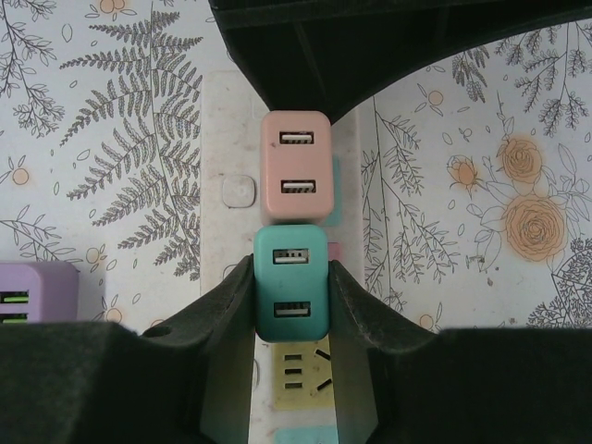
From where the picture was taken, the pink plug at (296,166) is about 12.9 centimetres away.
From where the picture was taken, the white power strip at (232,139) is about 17.3 centimetres away.
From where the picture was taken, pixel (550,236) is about 21.8 centimetres away.
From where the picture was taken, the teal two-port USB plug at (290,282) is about 12.4 centimetres away.
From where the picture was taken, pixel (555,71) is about 22.9 centimetres away.
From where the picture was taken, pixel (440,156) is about 21.6 centimetres away.
